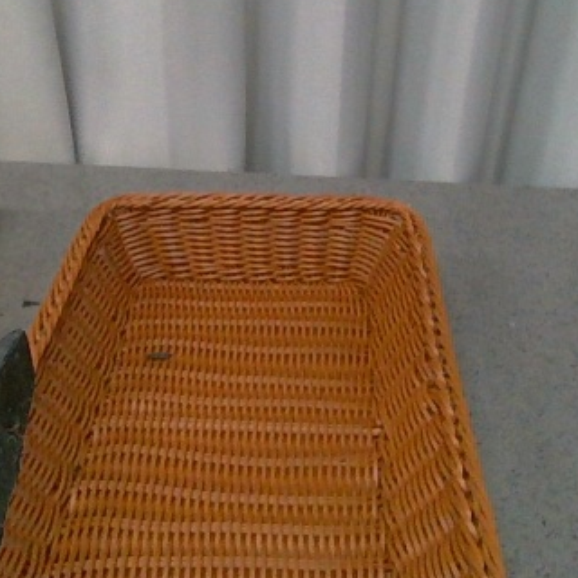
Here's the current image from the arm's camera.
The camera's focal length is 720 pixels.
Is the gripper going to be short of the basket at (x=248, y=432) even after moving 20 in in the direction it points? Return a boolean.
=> false
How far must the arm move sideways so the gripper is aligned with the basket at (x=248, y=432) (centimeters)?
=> 1.3 to the left
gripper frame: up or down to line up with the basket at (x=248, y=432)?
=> down
